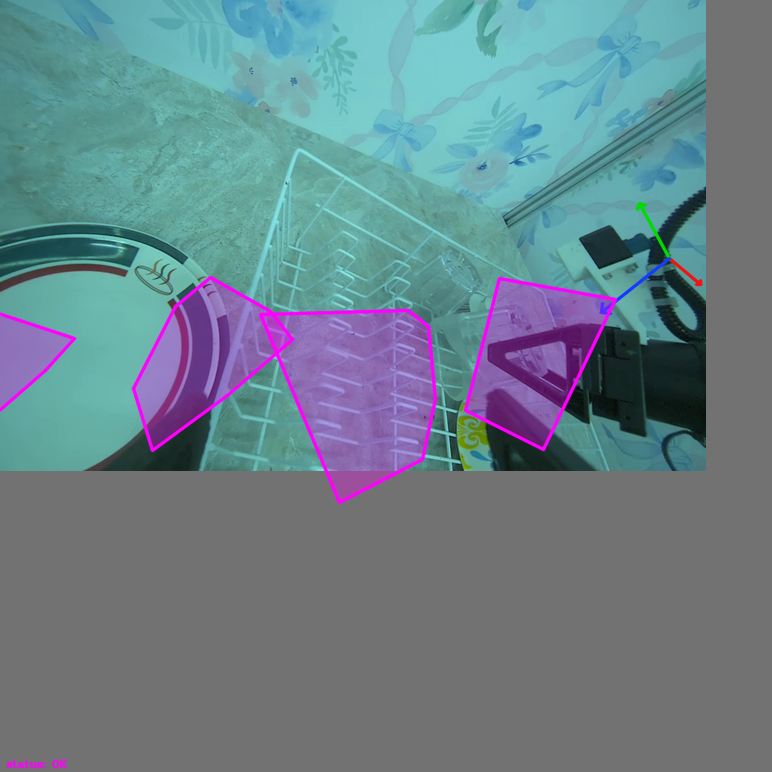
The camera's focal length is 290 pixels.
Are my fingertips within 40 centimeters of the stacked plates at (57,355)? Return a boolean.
true
